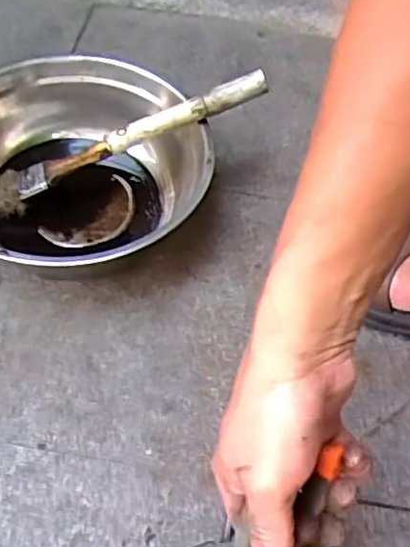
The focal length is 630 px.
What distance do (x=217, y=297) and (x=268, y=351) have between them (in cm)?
27.2

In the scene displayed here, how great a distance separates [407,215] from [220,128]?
0.417 meters

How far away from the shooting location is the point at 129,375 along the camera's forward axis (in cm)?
52.2

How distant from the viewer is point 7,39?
2.435 feet

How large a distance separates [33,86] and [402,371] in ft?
1.435

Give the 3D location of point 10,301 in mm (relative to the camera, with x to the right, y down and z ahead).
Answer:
(-173, 26, 560)

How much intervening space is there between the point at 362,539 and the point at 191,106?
0.386 m

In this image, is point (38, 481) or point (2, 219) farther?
point (2, 219)

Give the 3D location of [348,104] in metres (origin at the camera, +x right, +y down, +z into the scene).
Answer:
(0.064, -0.075, 0.282)

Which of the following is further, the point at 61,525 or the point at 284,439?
the point at 61,525

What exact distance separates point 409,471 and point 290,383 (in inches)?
9.53

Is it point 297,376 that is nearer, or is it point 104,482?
point 297,376

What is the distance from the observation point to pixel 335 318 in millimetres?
300

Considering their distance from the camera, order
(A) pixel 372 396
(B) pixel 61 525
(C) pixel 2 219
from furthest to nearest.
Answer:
(C) pixel 2 219
(A) pixel 372 396
(B) pixel 61 525

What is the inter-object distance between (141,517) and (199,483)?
5.0cm

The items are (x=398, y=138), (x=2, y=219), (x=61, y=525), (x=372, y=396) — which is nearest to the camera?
(x=398, y=138)

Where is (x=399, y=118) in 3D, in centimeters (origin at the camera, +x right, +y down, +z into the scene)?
(8.5, -6.7, 27.5)

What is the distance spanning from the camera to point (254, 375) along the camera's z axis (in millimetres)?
302

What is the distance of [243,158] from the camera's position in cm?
66.6

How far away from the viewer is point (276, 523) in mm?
303

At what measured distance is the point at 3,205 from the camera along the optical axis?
1.916 feet

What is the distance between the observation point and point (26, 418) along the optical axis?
0.495 m

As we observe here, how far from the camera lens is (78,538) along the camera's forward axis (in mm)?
447
